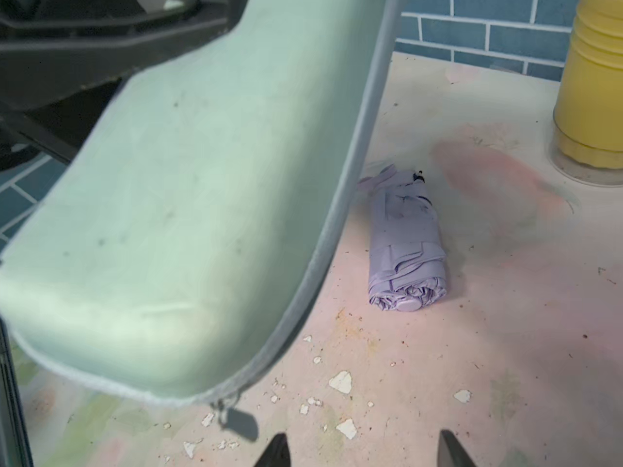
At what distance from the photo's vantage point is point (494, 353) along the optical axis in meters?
0.246

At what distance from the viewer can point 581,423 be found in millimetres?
199

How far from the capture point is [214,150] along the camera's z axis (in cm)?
8.8

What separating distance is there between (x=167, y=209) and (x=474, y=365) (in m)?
0.257

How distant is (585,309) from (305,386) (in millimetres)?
247

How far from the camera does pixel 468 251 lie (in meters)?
0.311

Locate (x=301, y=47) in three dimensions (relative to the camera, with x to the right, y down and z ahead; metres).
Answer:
(-0.002, -0.048, 0.097)

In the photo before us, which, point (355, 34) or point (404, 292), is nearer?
point (355, 34)

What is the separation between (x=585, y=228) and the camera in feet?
0.925

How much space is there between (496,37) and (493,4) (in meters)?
0.041

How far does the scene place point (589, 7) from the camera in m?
0.239

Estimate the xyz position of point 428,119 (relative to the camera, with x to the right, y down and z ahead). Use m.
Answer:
(0.171, -0.151, 0.463)

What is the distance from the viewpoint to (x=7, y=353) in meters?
0.447

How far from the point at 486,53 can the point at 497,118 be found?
153 mm

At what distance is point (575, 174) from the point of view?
312mm

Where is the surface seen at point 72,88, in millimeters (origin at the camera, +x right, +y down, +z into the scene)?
(-69, -39, 111)

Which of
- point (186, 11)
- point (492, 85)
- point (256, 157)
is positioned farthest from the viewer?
point (492, 85)

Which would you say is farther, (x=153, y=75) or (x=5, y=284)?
(x=153, y=75)

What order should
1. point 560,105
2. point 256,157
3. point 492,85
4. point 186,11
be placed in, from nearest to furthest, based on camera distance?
1. point 256,157
2. point 186,11
3. point 560,105
4. point 492,85

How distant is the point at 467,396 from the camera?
9.26 inches

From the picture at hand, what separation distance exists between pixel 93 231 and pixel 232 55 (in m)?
0.058

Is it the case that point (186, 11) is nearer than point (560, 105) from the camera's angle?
Yes

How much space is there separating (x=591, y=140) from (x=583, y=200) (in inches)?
2.23
